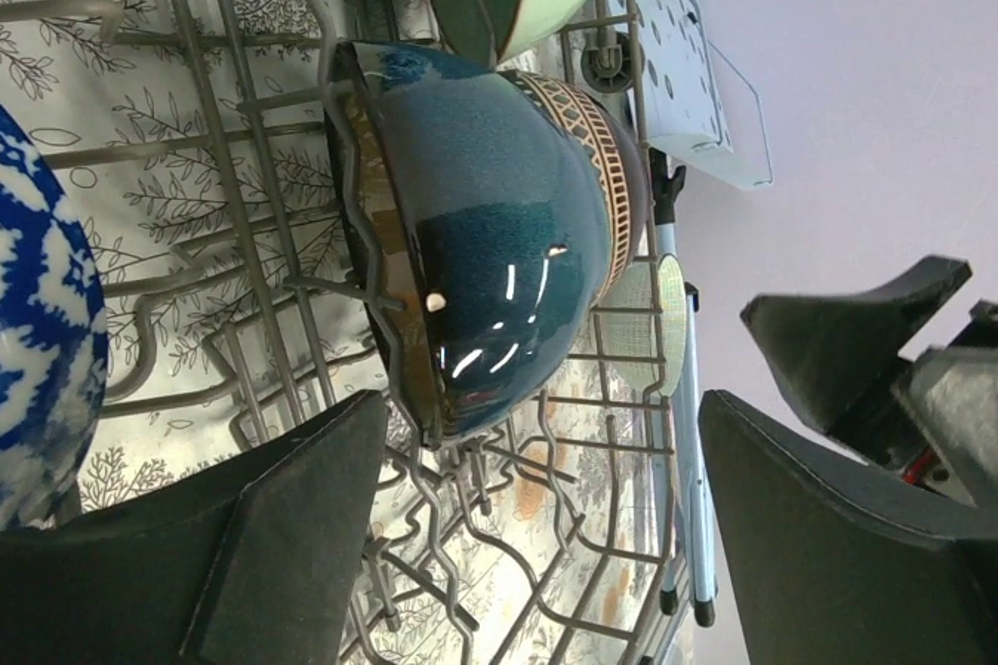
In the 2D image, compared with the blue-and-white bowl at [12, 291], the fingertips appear lower.
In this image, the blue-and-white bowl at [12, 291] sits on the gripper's left.
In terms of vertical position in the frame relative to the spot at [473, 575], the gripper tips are further up.
